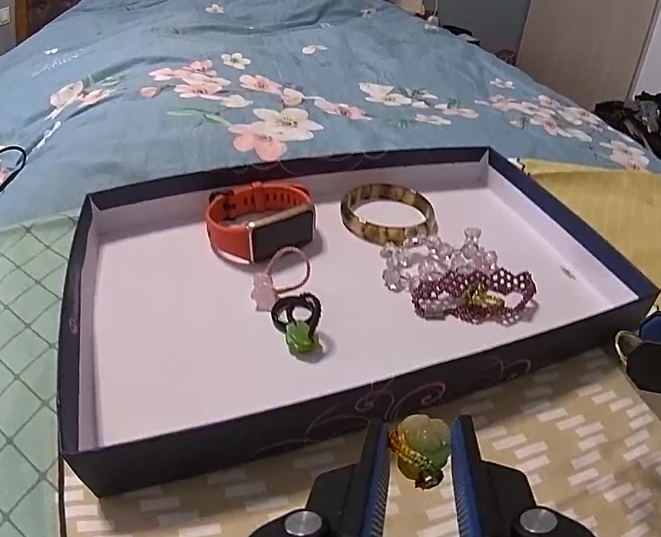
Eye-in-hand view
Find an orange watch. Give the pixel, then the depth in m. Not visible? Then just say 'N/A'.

(259,223), 0.254 metres

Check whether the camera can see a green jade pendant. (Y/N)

Y

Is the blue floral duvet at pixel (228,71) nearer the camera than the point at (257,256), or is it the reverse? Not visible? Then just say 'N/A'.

the point at (257,256)

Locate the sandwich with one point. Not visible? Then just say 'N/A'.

N/A

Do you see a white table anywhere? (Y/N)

N

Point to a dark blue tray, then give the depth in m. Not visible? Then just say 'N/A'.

(290,421), 0.163 metres

